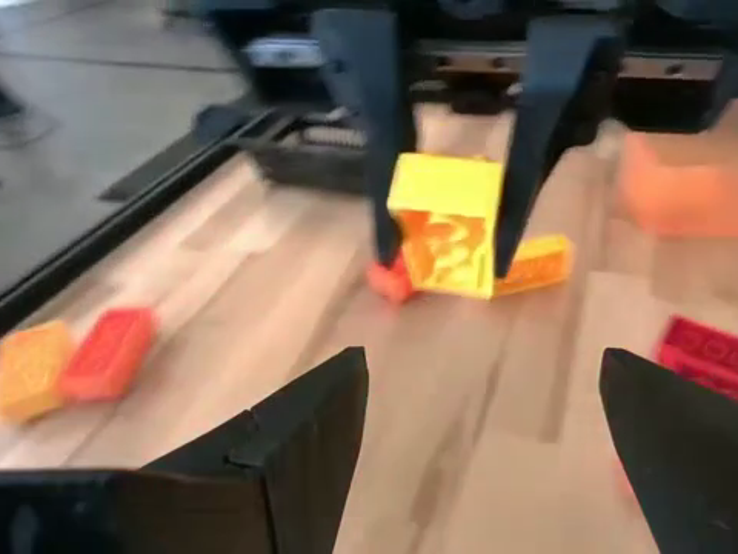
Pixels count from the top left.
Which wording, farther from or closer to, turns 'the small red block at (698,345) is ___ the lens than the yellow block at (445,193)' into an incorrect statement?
Closer to
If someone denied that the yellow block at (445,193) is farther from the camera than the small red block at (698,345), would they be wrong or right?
Right
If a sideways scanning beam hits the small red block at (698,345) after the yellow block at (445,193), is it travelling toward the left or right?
Right
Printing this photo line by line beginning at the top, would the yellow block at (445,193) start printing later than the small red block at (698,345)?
No
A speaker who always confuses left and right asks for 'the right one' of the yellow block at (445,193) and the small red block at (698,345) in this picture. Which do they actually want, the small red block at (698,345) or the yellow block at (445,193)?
The yellow block
